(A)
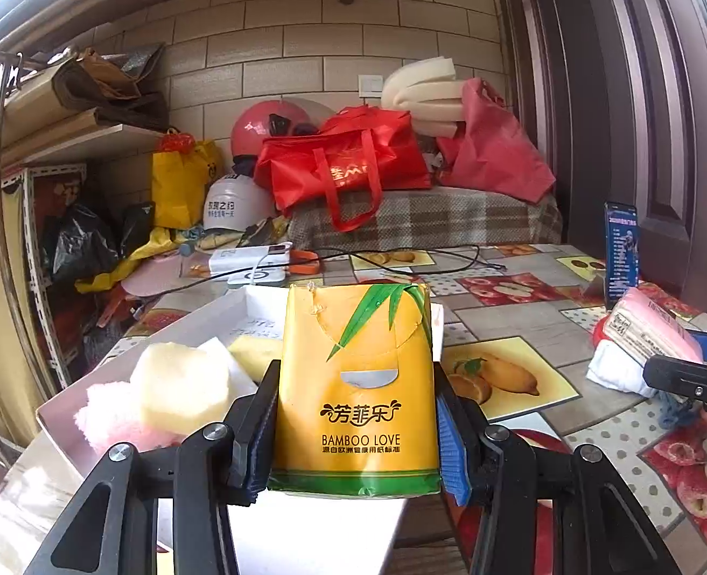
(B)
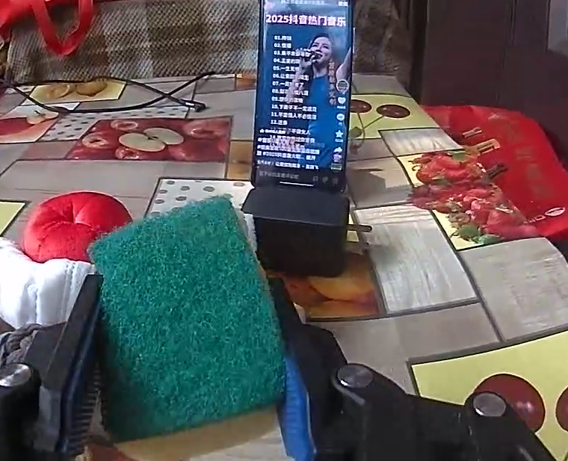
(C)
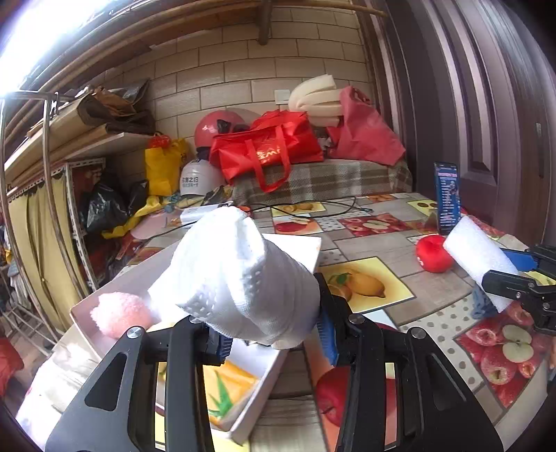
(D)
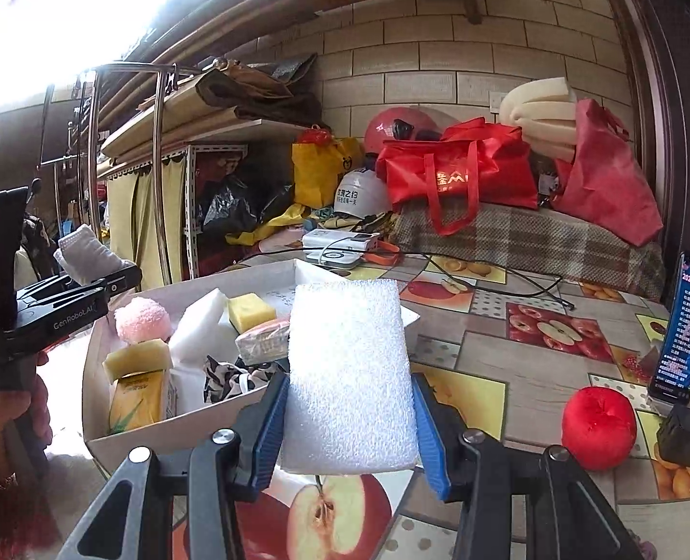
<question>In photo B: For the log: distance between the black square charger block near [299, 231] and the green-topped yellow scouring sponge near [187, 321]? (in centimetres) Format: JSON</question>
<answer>{"value_cm": 17.6}</answer>
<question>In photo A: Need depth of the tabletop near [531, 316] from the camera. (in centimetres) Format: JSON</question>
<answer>{"value_cm": 39.4}</answer>
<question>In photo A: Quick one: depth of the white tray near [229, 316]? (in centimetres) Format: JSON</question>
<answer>{"value_cm": 37.7}</answer>
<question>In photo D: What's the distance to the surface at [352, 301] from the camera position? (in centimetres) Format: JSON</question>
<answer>{"value_cm": 13.7}</answer>
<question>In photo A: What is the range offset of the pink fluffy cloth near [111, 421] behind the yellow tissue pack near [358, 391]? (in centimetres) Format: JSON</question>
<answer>{"value_cm": 6.3}</answer>
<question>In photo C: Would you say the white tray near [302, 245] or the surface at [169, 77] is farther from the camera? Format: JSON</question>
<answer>{"value": "surface at [169, 77]"}</answer>
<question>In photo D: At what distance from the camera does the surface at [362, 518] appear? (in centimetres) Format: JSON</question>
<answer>{"value_cm": 12.9}</answer>
